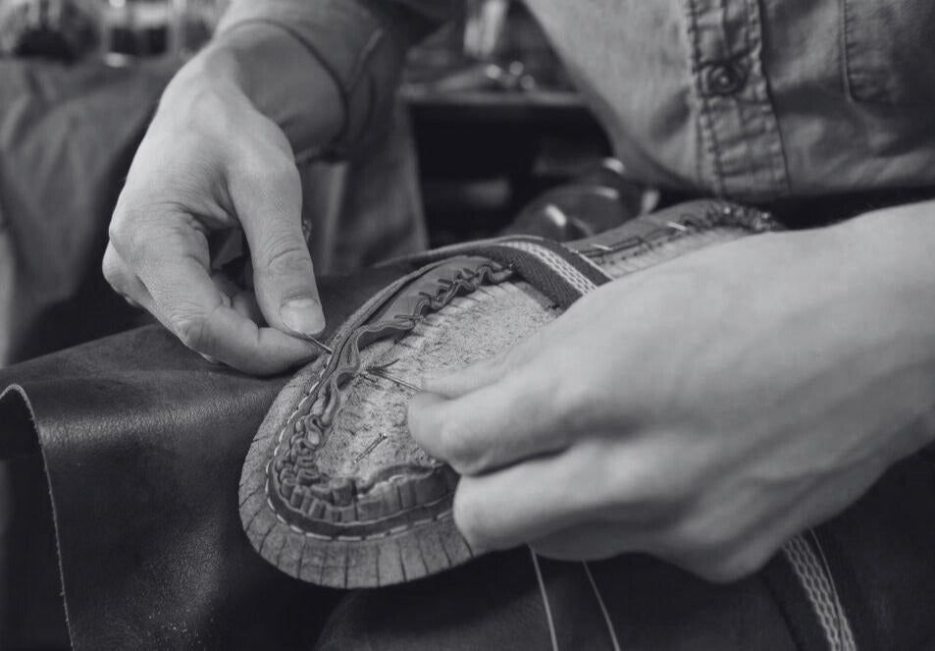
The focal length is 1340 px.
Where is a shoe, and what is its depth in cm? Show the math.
Pixel: (374, 369)
Edge pixels: (256, 546), (715, 200)
Span in pixels = √((715 - 256)² + (546 - 200)²) = 575 px
Physical span ≈ 24.5 cm
Distance from the camera = focal length · physical span / span in pixels = 1340 · 24.5 / 575 = 57.1 cm
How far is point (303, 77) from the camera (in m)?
0.811
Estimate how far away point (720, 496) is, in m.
0.494
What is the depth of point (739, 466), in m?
0.493
